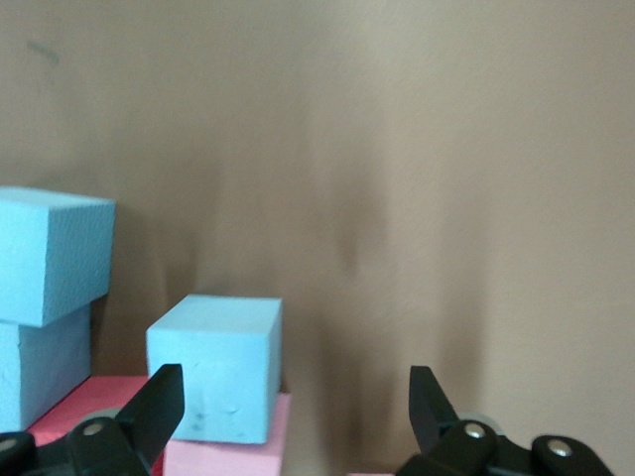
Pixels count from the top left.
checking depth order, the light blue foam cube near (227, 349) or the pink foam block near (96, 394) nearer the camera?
Closer: the light blue foam cube
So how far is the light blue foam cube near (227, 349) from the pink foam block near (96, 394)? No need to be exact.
That's roughly 12 cm.
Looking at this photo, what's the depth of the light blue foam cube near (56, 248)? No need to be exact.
About 19 cm.
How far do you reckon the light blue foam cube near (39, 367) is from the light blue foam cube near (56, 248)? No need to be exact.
The distance is about 7 cm.
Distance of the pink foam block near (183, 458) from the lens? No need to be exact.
Its depth is about 19 cm.
